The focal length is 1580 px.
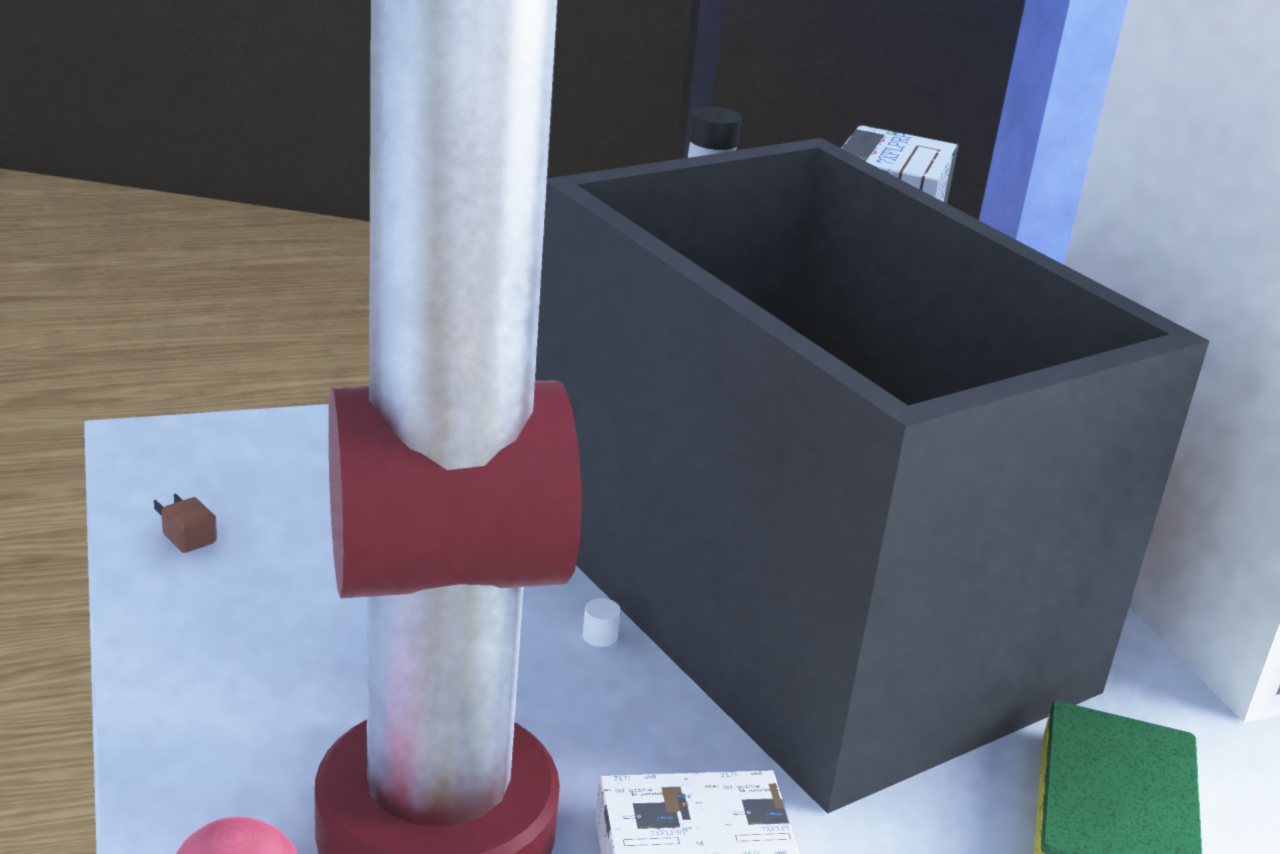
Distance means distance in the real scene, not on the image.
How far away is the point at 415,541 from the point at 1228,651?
499mm

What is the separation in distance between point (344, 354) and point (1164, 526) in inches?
90.67

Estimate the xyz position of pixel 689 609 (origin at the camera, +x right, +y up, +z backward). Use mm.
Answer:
(26, -97, -844)

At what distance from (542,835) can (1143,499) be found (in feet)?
1.14

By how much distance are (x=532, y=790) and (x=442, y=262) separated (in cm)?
27.4

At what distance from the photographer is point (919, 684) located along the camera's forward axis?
769 millimetres

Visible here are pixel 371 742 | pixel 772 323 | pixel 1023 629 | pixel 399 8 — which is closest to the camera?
pixel 399 8

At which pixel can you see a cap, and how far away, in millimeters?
[601, 622], 867 millimeters

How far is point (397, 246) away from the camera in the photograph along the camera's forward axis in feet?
1.87

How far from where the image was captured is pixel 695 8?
2.60 m

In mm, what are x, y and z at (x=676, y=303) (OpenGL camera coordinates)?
(18, 62, -793)

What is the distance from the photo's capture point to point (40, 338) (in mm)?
2985

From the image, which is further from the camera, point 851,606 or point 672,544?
point 672,544

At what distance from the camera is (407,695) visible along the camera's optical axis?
663mm

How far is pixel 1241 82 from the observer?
32.54 inches

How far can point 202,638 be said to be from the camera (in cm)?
85.0

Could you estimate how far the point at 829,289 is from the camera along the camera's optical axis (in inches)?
38.74

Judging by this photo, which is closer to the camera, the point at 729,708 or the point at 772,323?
the point at 772,323
